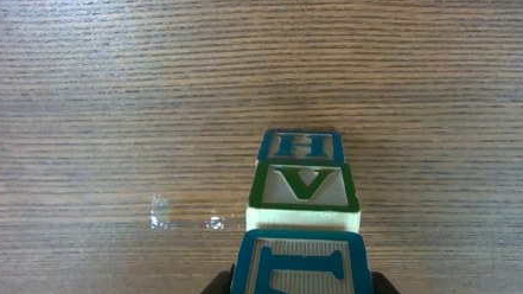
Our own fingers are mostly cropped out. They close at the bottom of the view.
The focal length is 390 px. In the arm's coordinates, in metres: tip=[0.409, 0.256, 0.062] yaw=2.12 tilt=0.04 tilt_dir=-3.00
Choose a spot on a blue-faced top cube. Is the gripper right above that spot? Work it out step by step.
Blue-faced top cube: pixel (288, 145)
Where the gripper would land: (300, 167)
Gap right in the image ≈ -0.004 m
Gap up in the image ≈ 0.018 m
Image right, in the arm's axes = (cos(yaw), sin(yaw)) = (cos(2.12), sin(2.12)) = (-0.522, 0.853)
Image up, in the arm's axes = (-sin(yaw), cos(yaw)) = (-0.853, -0.522)
Move = gap right × image right + gap up × image up = -0.004 × (-0.522, 0.853) + 0.018 × (-0.853, -0.522) = (-0.013, -0.013) m
New position = tip + move = (0.409, 0.256) + (-0.013, -0.013) = (0.396, 0.243) m
Distance to move = √((-0.013)² + (-0.013)²) = 0.018 m
Lined up (within 0.02 m)? 0.018 < 0.02, so yes
